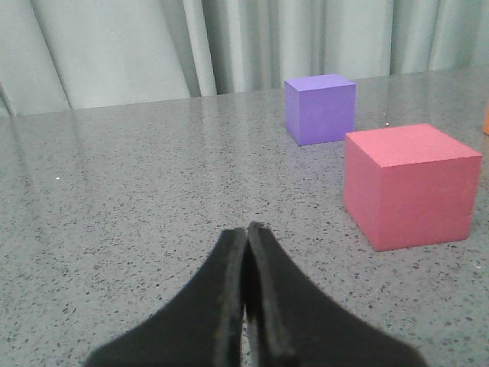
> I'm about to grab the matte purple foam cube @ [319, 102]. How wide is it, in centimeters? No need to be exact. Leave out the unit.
8
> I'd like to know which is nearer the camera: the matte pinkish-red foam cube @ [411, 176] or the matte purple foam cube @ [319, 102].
matte pinkish-red foam cube
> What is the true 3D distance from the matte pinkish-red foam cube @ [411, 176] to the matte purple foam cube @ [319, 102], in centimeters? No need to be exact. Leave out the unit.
18
